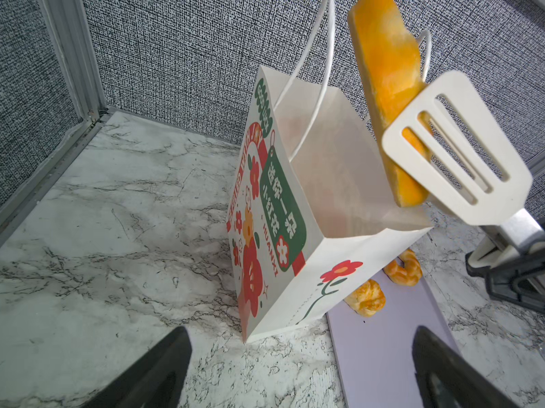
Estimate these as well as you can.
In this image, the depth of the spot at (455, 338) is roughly 0.42 metres.
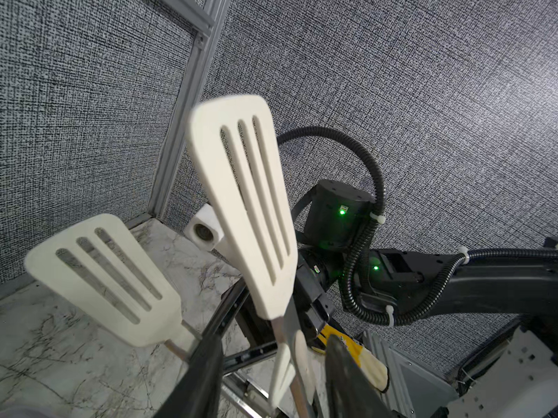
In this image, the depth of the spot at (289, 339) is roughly 0.12 metres.
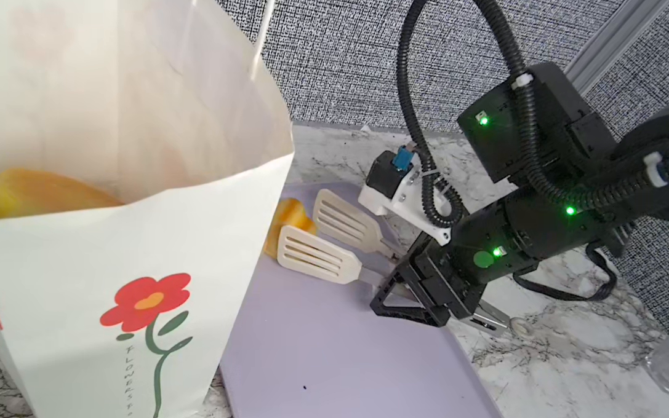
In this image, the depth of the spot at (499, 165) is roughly 0.35 metres.
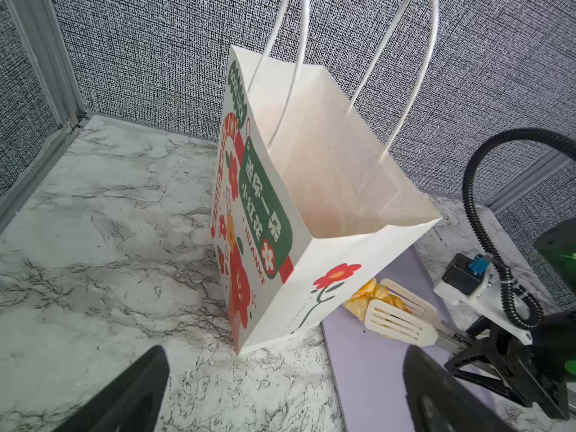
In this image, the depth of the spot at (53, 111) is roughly 0.46 metres.
